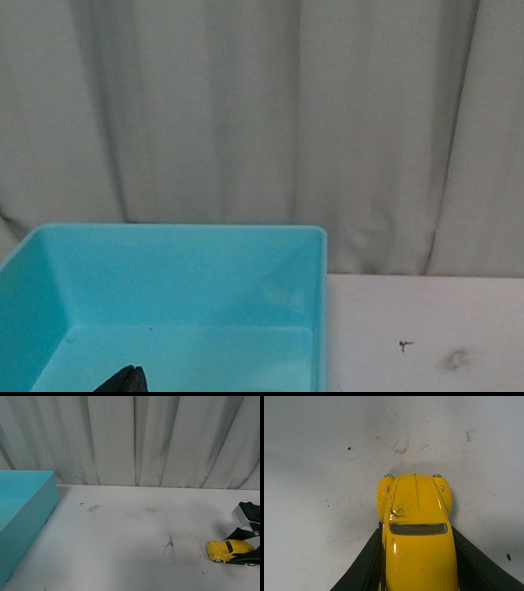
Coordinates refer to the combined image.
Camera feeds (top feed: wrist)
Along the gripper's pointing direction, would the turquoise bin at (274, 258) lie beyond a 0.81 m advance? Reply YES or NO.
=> NO
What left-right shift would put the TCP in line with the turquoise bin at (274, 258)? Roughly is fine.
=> For the turquoise bin at (274, 258): 4 cm to the left.
